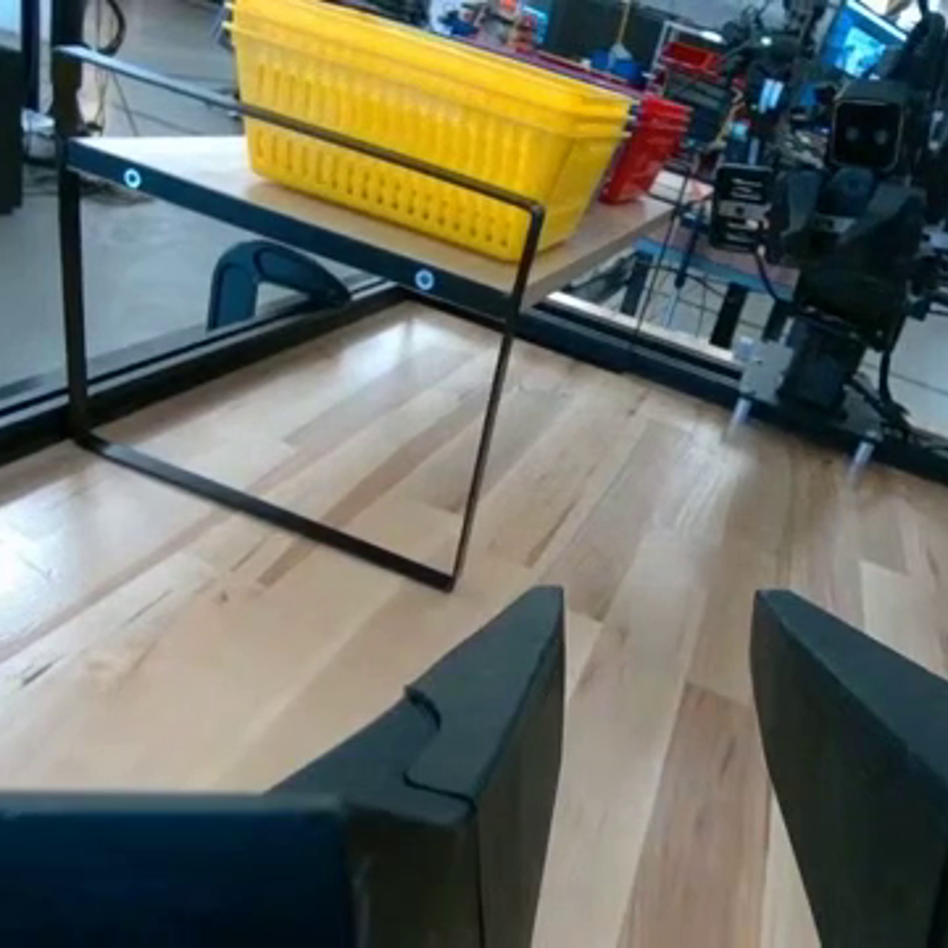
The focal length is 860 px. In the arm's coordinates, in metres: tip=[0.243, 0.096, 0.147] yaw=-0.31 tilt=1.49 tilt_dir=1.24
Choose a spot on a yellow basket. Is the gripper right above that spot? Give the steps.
Yellow basket: at (364, 77)
Spot straight below the gripper: below the image
Gap right in the image ≈ -0.117 m
Gap up in the image ≈ 0.272 m
Image right, in the arm's axes = (cos(yaw), sin(yaw)) = (cos(-0.31), sin(-0.31)) = (0.952, -0.305)
Image up, in the arm's axes = (-sin(yaw), cos(yaw)) = (0.305, 0.952)
Move = gap right · image right + gap up · image up = -0.117 · (0.952, -0.305) + 0.272 · (0.305, 0.952) = (-0.028, 0.295) m
Goal = tip + move = (0.243, 0.096) + (-0.028, 0.295) = (0.215, 0.391) m
Length of the move = √((-0.028)² + 0.295²) = 0.296 m
Lined up (within 0.02 m)? 0.296 ≥ 0.02, so no
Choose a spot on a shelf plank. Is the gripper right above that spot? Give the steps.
Shelf plank: at (206, 161)
Spot straight below the gripper: below the image
Gap right in the image ≈ -0.181 m
Gap up in the image ≈ 0.293 m
Image right, in the arm's axes = (cos(yaw), sin(yaw)) = (cos(-0.31), sin(-0.31)) = (0.952, -0.305)
Image up, in the arm's axes = (-sin(yaw), cos(yaw)) = (0.305, 0.952)
Move = gap right · image right + gap up · image up = -0.181 · (0.952, -0.305) + 0.293 · (0.305, 0.952) = (-0.083, 0.334) m
Goal = tip + move = (0.243, 0.096) + (-0.083, 0.334) = (0.160, 0.430) m
Length of the move = √((-0.083)² + 0.334²) = 0.344 m
Lined up (within 0.02 m)? 0.344 ≥ 0.02, so no
